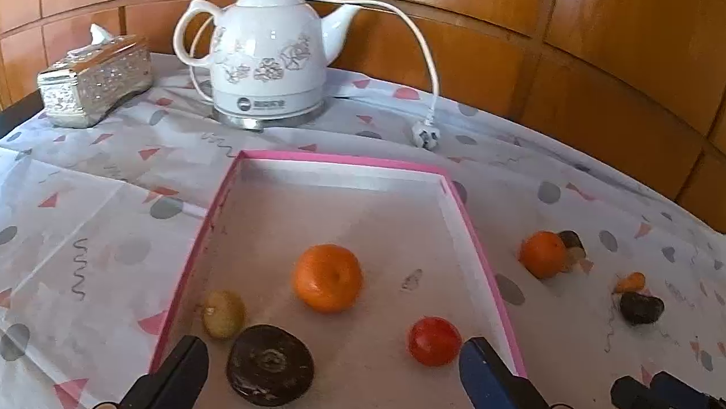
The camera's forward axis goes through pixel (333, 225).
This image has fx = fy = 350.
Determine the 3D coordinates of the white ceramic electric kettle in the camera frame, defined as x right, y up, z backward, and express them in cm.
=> (-6.6, 20.8, -33.4)
